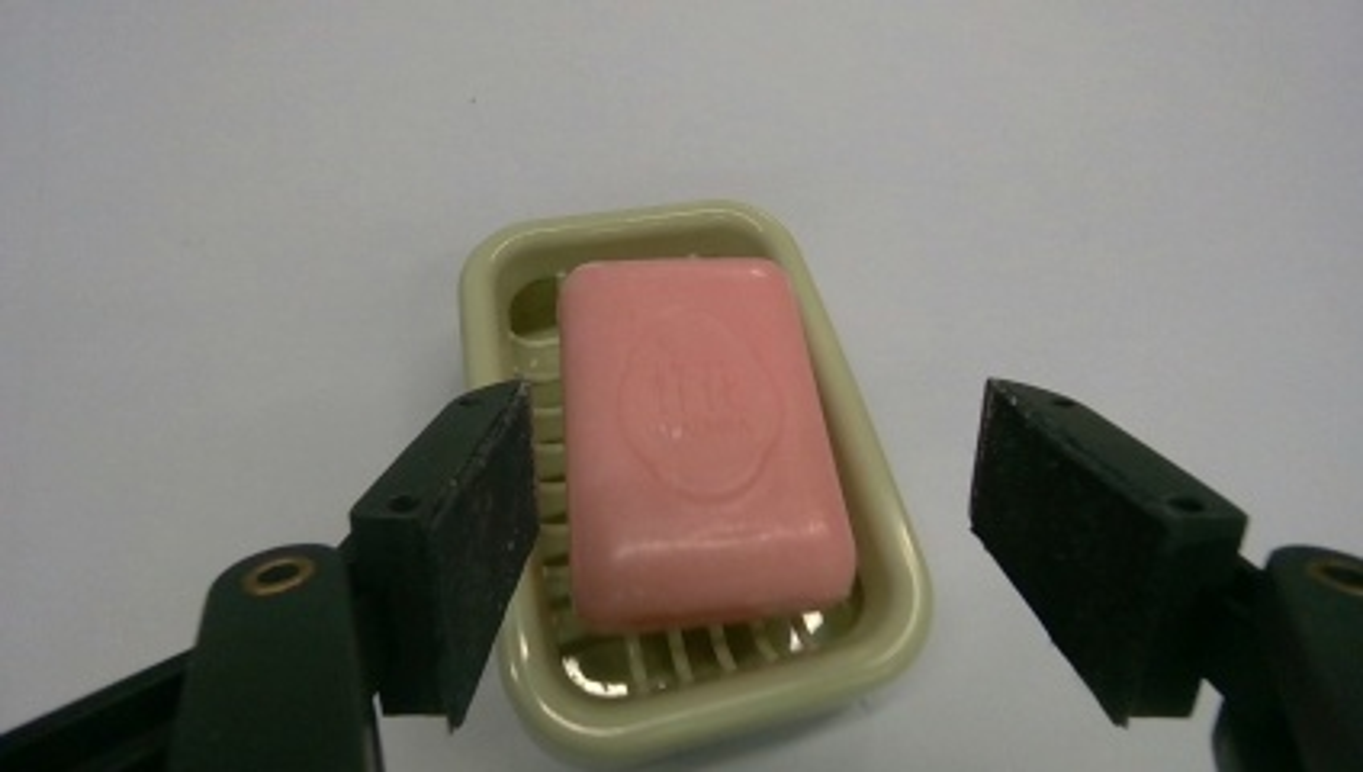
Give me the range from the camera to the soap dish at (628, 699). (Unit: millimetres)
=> Roughly 125 mm.
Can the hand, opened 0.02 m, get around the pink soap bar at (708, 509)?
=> Nope.
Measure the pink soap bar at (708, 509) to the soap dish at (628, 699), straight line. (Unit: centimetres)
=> Roughly 3.7 cm.
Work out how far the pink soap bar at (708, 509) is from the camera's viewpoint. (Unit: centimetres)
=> Roughly 12.6 cm.
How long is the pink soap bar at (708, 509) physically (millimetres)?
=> Roughly 75 mm.
